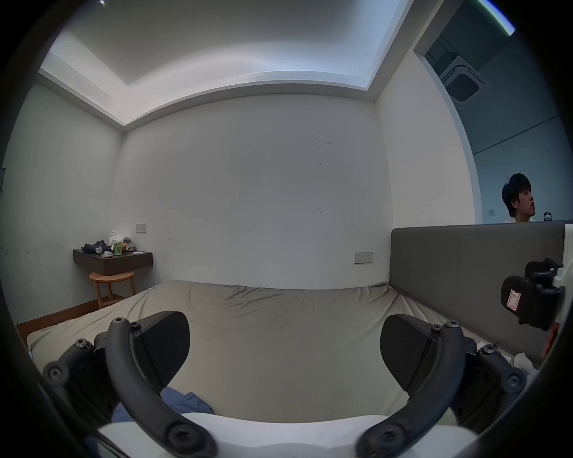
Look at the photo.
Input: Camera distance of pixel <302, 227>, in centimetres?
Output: around 134.9 centimetres
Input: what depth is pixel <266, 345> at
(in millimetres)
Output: around 606 millimetres
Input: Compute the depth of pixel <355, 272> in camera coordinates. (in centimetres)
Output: around 133.2 centimetres
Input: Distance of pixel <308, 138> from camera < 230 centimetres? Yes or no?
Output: yes
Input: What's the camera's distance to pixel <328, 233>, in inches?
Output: around 52.9 inches
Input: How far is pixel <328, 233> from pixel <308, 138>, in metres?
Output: around 0.849 metres
